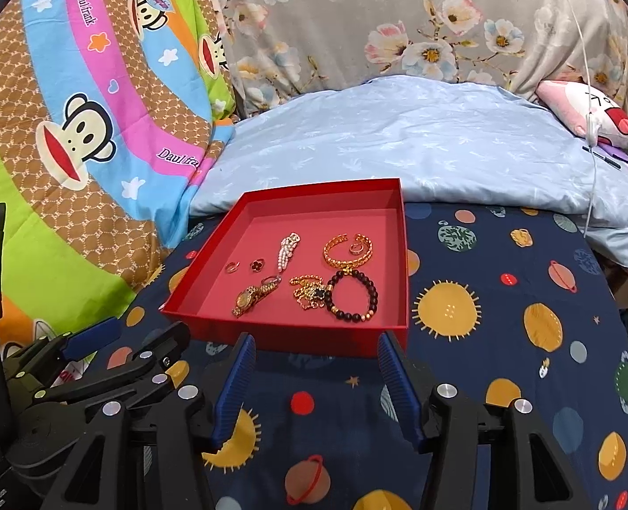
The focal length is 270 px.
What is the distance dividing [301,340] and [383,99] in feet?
2.934

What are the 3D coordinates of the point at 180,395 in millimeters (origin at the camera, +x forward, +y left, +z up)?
(69, 42, -43)

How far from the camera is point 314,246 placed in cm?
35.6

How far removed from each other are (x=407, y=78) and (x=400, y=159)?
0.715 meters

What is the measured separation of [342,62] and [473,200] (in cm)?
89.0

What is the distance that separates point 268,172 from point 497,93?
0.964 meters

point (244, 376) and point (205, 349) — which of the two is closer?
point (244, 376)

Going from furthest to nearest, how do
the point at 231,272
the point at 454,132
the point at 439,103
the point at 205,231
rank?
the point at 439,103 → the point at 454,132 → the point at 205,231 → the point at 231,272

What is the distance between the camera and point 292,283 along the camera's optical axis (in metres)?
0.310

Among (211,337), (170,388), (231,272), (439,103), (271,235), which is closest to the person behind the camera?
(170,388)

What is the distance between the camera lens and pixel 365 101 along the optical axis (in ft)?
2.724

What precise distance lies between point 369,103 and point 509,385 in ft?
2.952

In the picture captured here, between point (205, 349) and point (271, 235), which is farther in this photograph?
point (271, 235)

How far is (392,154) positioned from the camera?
453 millimetres

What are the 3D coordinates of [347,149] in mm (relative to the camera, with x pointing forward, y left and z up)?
(506, -65, 207)

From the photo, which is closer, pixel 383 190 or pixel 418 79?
pixel 383 190

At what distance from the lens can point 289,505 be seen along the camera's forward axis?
0.449 ft

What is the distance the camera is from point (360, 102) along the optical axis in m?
0.836

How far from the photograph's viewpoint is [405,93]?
824 mm

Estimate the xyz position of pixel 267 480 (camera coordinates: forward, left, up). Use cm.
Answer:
(15.5, 3.6, -17.2)

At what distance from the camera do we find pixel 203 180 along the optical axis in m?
0.542

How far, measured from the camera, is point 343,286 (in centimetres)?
29.2

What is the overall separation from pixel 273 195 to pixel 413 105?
61.2 cm
